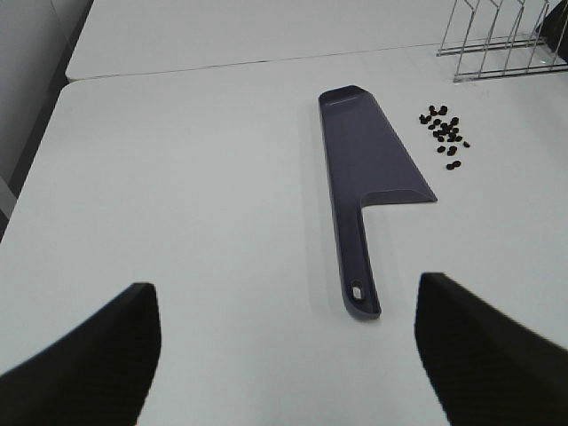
With respect to the fingers, the dustpan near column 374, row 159 is located on the right.
The remaining forward travel before the fingers are even with the dustpan is 37.1 cm.
